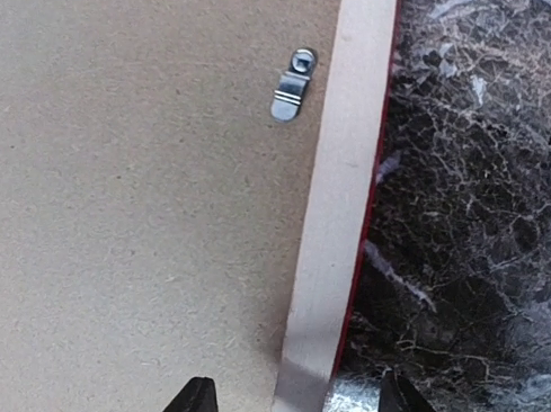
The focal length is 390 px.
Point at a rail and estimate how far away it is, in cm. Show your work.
Pixel: (340, 154)
Opposite edges: (309, 195), (367, 205)
Apparent span = sqrt((367 - 309)^2 + (205 - 195)^2) = 59 px
True span: about 1.7 cm
Depth = focal length * true span / apparent span = 390 * 1.7 / 59 = 11.2 cm
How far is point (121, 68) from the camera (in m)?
0.133
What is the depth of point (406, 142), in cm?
11.5
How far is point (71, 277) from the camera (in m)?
0.136
